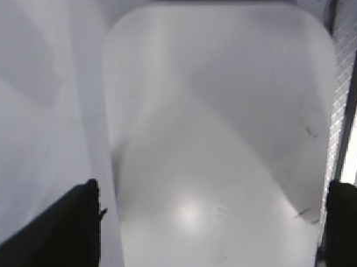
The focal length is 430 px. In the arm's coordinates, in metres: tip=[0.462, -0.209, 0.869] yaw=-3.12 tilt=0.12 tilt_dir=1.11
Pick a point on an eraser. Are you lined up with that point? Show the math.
Eraser: at (217, 147)
Where the gripper would land: (211, 196)
Offset right in the picture ≈ 0.001 m
Offset up in the picture ≈ 0.016 m
Picture right, in the arm's axes = (cos(yaw), sin(yaw)) = (cos(-3.12), sin(-3.12)) = (-1.000, -0.022)
Picture up, in the arm's axes = (-sin(yaw), cos(yaw)) = (0.022, -1.000)
Move = offset right × picture right + offset up × picture up = 0.001 × (-1.000, -0.022) + 0.016 × (0.022, -1.000) = (-0.001, -0.016) m
Goal = tip + move = (0.462, -0.209) + (-0.001, -0.016) = (0.461, -0.225) m
Distance to move = √((-0.001)² + (-0.016)²) = 0.016 m
Lined up (within 0.02 m)? 0.016 < 0.02, so yes
